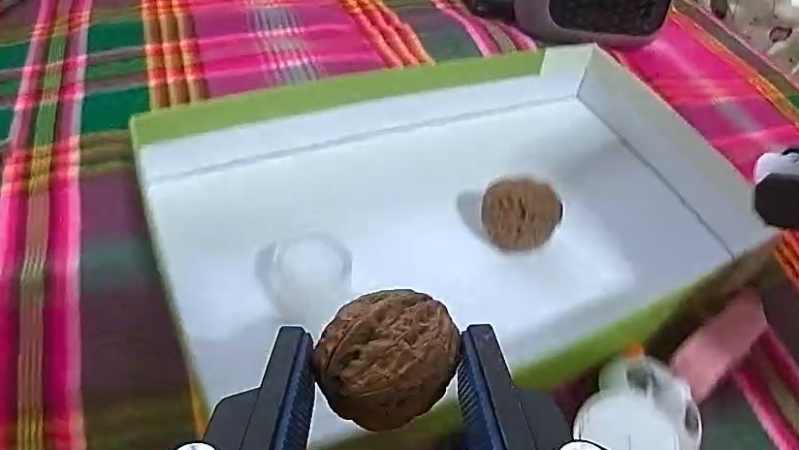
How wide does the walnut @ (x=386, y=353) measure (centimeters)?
2.9 cm
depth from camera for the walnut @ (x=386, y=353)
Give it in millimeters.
108 mm
